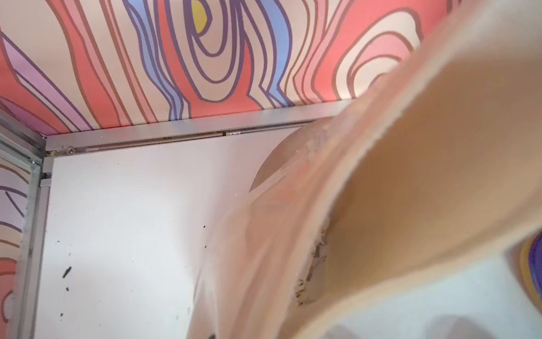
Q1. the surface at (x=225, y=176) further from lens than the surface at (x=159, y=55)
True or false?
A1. True.

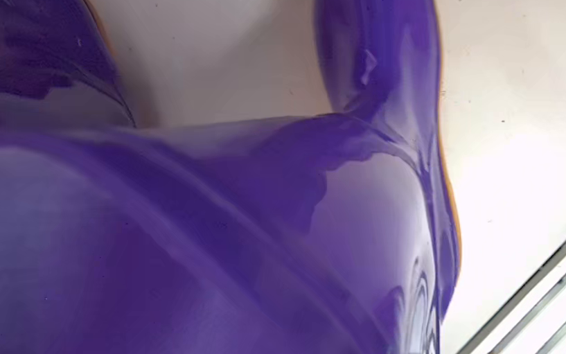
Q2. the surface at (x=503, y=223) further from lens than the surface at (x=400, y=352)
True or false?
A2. True.

